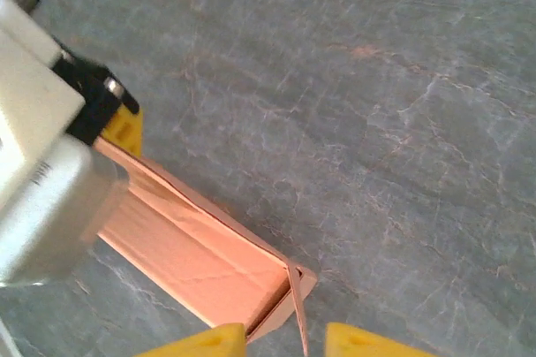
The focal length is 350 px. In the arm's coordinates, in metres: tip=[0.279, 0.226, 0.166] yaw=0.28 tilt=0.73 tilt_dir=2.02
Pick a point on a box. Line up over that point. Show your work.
Box: at (222, 273)
Spot straight below the gripper: (320, 316)
Gap right in the image ≈ -0.034 m
Gap up in the image ≈ 0.021 m
Image right, in the arm's axes = (cos(yaw), sin(yaw)) = (cos(0.28), sin(0.28)) = (0.961, 0.276)
Image up, in the arm's axes = (-sin(yaw), cos(yaw)) = (-0.276, 0.961)
Move = gap right * image right + gap up * image up = -0.034 * (0.961, 0.276) + 0.021 * (-0.276, 0.961) = (-0.038, 0.011) m
Target = tip + move = (0.279, 0.226) + (-0.038, 0.011) = (0.241, 0.237) m
Distance to move = sqrt((-0.038)^2 + 0.011^2) = 0.040 m
Lined up already (within 0.02 m)? 0.040 >= 0.02, so no
